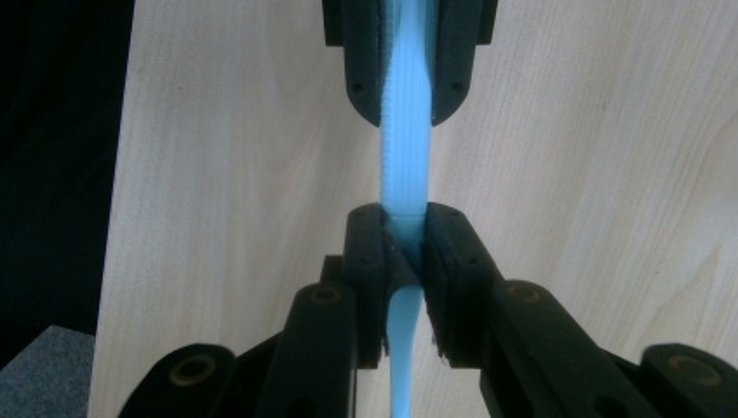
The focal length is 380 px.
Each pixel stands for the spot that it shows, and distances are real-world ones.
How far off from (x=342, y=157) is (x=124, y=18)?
0.155 metres

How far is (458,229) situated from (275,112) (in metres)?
0.095

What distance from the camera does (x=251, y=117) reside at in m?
0.148

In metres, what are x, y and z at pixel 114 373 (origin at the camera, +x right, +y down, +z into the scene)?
(-0.115, 0.074, 0.170)

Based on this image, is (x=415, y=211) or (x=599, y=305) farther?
(x=599, y=305)

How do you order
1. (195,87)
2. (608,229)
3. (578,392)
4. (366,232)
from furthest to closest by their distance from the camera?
1. (608,229)
2. (195,87)
3. (366,232)
4. (578,392)

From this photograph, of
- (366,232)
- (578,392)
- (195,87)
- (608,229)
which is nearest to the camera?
(578,392)

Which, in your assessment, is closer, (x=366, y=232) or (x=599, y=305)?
(x=366, y=232)

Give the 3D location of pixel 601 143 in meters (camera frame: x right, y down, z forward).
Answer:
(0.098, -0.028, 0.156)

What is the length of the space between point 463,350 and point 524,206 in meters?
0.102

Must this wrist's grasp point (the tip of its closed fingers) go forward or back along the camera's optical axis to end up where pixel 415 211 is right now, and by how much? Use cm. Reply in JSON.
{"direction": "back", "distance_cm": 2.4}

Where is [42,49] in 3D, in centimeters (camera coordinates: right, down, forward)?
(-17.3, -8.6, 20.0)

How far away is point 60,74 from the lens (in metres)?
0.203

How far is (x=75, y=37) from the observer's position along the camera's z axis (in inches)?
7.94

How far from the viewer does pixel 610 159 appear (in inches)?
6.23

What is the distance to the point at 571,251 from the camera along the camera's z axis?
167 mm

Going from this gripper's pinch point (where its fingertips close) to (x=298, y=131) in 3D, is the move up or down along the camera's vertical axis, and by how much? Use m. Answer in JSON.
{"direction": "up", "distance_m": 0.040}

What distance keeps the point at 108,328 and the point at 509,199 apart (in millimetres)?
183

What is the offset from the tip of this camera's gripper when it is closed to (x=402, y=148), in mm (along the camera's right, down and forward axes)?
(-1, -22, -29)

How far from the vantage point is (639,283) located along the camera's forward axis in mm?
171

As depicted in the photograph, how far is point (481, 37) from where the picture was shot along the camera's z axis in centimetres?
7.7

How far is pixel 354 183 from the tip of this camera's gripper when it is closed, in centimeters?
5.0

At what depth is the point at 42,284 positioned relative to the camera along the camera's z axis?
0.223 metres

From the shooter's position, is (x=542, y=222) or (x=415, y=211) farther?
(x=542, y=222)

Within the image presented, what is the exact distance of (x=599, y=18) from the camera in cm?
14.5

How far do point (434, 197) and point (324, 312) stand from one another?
10.3 centimetres

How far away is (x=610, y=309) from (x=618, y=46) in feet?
0.375
